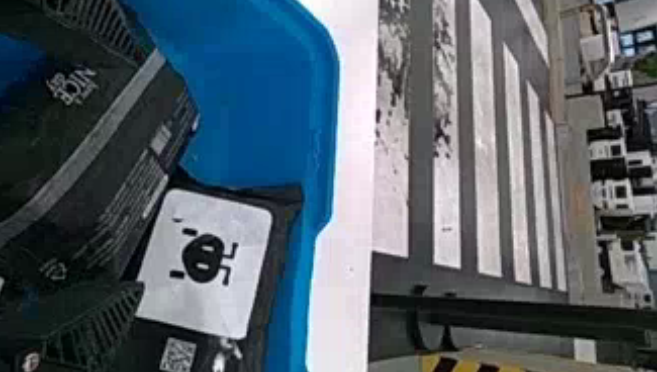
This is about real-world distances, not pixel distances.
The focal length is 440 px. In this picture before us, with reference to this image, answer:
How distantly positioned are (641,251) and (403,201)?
6.76 meters

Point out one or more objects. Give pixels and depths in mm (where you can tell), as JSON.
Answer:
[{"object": "square white label", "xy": [205, 265], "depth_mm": 194}, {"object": "pale seal strip", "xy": [77, 168]}]

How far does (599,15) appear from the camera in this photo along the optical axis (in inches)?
285.35

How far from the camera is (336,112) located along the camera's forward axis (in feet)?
0.88

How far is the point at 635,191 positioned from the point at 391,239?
6.89 meters

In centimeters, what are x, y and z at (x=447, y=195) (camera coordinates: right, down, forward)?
(70.3, 5.1, 267.6)

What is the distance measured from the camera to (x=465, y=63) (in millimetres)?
3239

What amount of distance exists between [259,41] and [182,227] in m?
0.12

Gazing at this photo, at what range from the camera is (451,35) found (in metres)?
3.03

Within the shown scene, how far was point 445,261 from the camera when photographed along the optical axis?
2533 mm

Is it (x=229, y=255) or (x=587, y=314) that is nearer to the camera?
(x=229, y=255)

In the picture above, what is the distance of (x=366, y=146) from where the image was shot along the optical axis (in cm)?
44.2

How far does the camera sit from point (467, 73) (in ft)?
10.65

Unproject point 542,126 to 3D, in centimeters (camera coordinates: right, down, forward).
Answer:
(247.0, -69.8, 524.8)

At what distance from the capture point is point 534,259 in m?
4.25

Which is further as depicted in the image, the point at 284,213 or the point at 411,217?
the point at 411,217

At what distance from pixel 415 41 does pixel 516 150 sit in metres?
2.09

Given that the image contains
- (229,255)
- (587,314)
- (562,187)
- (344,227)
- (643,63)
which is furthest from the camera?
(643,63)
